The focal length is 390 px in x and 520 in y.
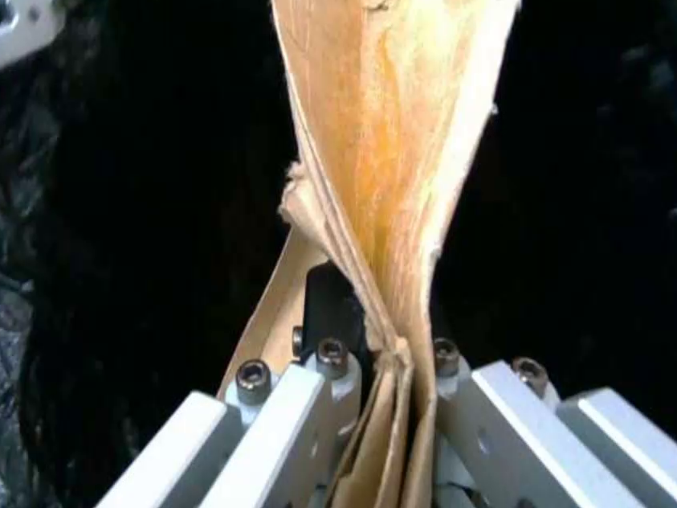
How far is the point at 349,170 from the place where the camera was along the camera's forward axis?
0.438 feet

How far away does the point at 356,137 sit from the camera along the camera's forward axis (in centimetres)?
13.6

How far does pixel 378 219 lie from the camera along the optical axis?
5.01 inches

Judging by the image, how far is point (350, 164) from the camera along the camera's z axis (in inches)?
5.27
